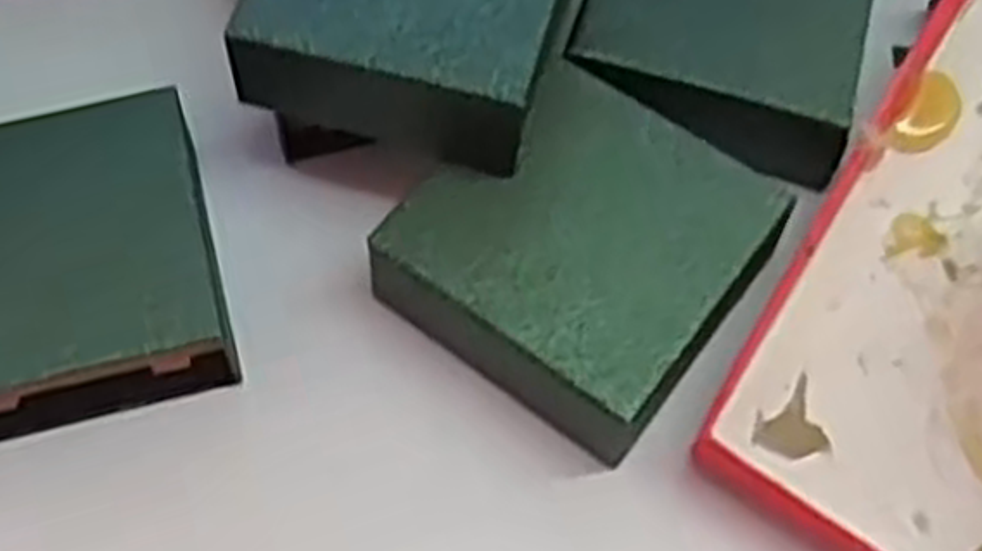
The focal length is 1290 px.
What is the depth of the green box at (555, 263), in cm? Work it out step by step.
Edges: (418, 186), (681, 376)
True size ≈ 9.7 cm
Apparent size = √((681 - 418)² + (376 - 186)²) = 324 px
Distance = focal length · true size / apparent size = 1290 · 9.7 / 324 = 38.6 cm
